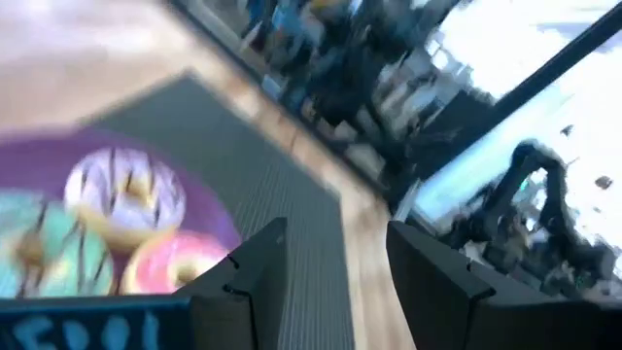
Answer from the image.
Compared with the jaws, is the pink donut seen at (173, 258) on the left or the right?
left

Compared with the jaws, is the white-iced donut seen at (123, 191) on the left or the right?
left

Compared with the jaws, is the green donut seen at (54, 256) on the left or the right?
left

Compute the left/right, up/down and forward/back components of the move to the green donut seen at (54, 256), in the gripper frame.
left: 12.9 cm, down: 2.7 cm and forward: 2.5 cm

